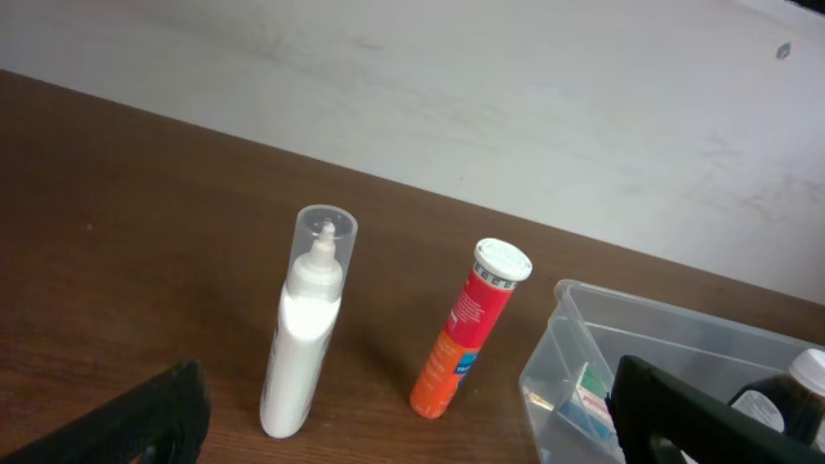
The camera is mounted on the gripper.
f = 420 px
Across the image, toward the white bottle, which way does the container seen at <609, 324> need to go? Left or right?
left
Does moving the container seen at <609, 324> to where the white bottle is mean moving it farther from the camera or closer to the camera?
closer
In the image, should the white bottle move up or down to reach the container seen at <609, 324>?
down
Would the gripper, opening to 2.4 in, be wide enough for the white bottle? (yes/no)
Yes.
